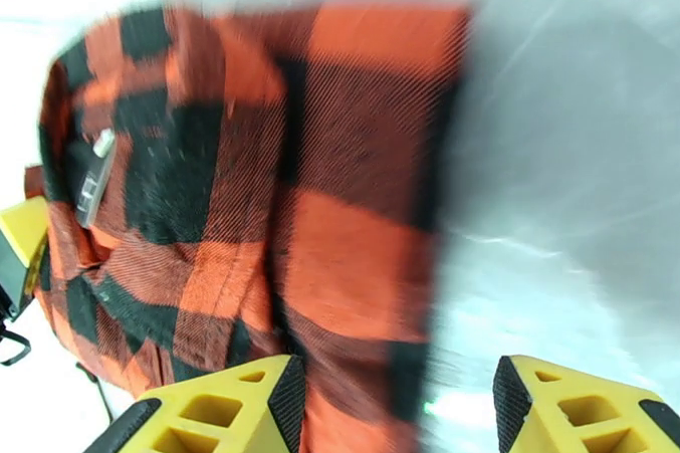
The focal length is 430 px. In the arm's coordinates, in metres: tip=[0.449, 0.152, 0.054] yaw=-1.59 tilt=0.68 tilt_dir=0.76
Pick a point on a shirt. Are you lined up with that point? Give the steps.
Shirt: pixel (275, 189)
Spot straight below the gripper: (472, 317)
Offset right in the picture: about -0.057 m
Offset up in the picture: about 0.041 m
Picture right, in the arm's axes = (cos(yaw), sin(yaw)) = (cos(-1.59), sin(-1.59)) = (-0.019, -1.000)
Picture up, in the arm's axes = (-sin(yaw), cos(yaw)) = (1.000, -0.019)
Move = offset right * picture right + offset up * picture up = -0.057 * (-0.019, -1.000) + 0.041 * (1.000, -0.019) = (0.042, 0.056) m
New position = tip + move = (0.449, 0.152) + (0.042, 0.056) = (0.491, 0.208) m
Length of the move = sqrt(0.042^2 + 0.056^2) = 0.070 m
Lined up (within 0.02 m)? 0.070 >= 0.02, so no
